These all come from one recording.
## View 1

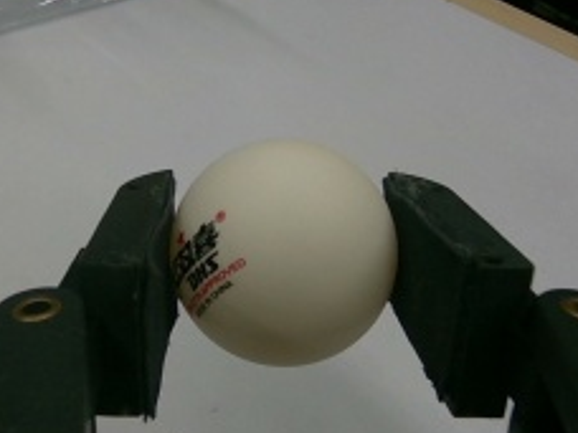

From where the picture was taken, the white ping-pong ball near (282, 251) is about 70 mm away.
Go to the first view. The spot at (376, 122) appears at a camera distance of 311 mm.
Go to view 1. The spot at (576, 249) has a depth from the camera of 270 mm.
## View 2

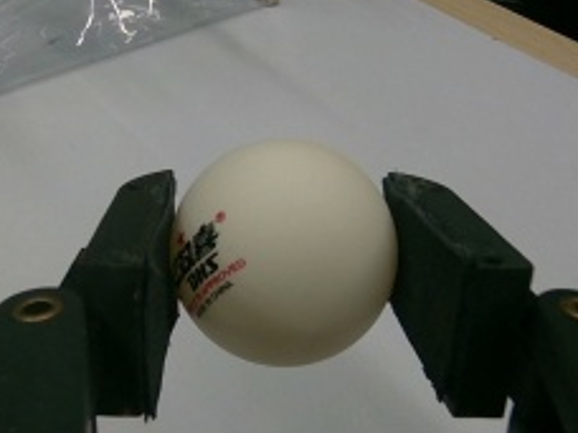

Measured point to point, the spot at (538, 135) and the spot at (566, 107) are 40 mm apart.
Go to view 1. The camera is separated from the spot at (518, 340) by 70 mm.
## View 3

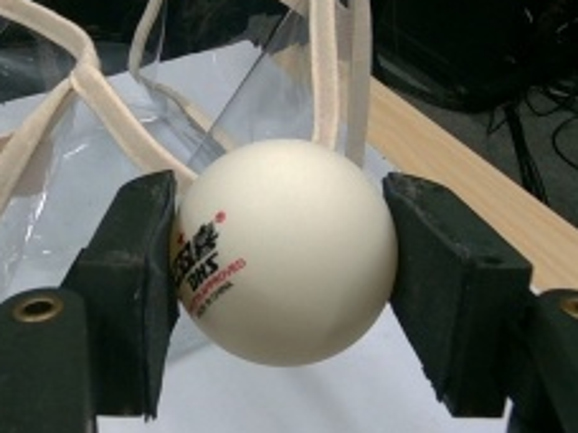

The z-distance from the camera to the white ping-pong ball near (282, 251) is 84 mm.
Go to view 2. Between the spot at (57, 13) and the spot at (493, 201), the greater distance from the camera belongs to the spot at (57, 13).
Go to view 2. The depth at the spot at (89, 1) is 369 mm.
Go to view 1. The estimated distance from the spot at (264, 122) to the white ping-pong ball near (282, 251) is 230 mm.
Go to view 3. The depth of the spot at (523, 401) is 74 mm.
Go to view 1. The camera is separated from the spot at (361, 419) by 193 mm.
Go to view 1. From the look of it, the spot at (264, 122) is 293 mm from the camera.
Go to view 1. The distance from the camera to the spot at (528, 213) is 281 mm.
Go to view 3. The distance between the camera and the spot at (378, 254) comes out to 91 mm.
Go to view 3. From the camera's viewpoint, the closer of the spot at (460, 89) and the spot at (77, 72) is the spot at (77, 72).
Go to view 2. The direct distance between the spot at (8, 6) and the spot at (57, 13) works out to 34 mm.
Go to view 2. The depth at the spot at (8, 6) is 349 mm.
